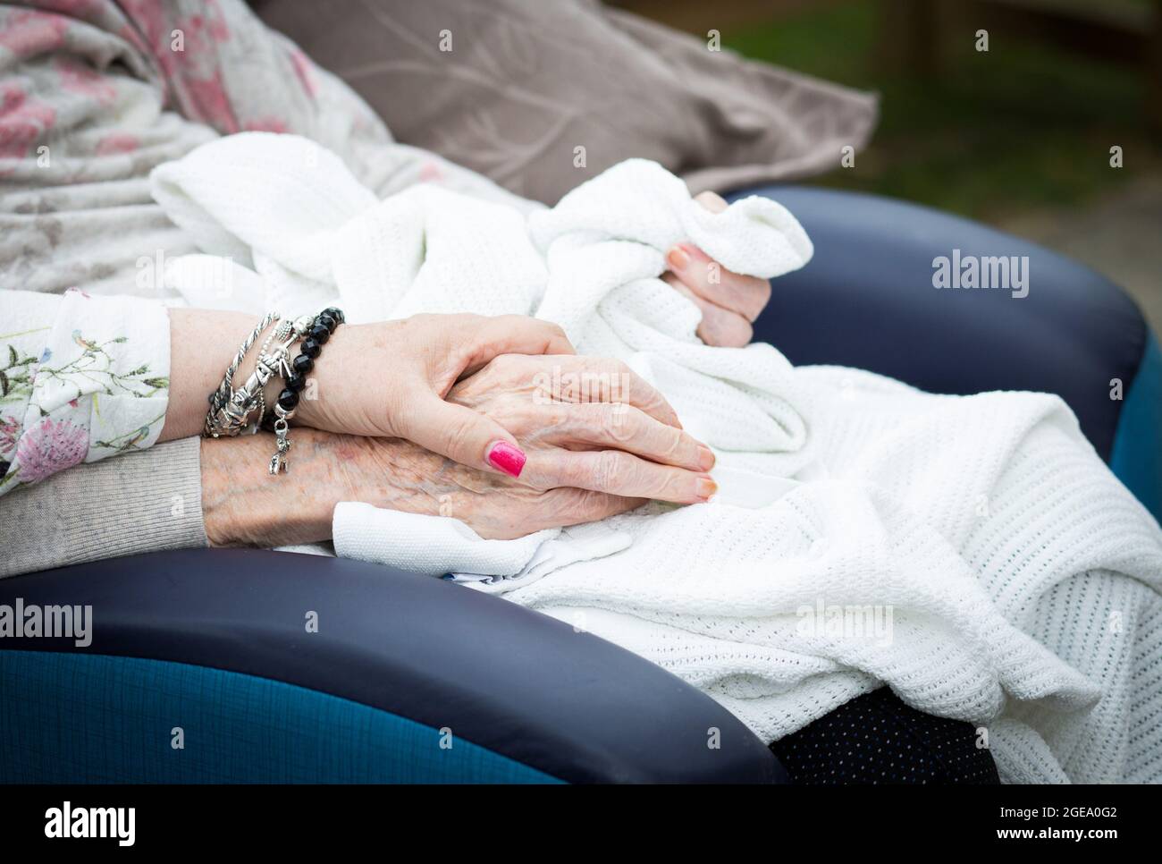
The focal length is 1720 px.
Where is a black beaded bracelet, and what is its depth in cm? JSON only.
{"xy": [300, 379], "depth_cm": 77.2}
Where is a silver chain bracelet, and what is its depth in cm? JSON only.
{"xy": [255, 386], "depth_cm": 76.7}
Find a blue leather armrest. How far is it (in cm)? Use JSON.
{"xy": [948, 326], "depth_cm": 97.1}
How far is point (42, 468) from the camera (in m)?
0.746
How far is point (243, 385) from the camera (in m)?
0.774
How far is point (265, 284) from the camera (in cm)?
85.7
